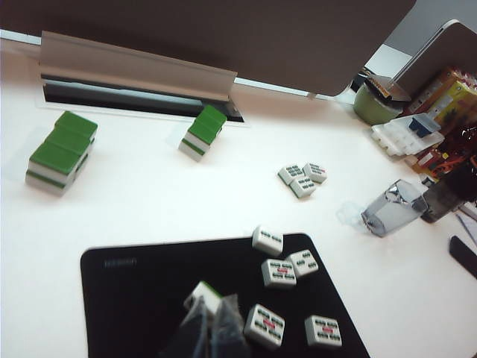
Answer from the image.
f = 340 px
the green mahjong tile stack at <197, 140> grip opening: 1.6in
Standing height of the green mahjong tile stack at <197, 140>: 1.8in
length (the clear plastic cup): 4.8in
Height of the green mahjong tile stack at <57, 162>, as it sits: 1.8in
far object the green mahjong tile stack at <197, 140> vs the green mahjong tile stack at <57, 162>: the green mahjong tile stack at <197, 140>
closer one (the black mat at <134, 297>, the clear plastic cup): the black mat
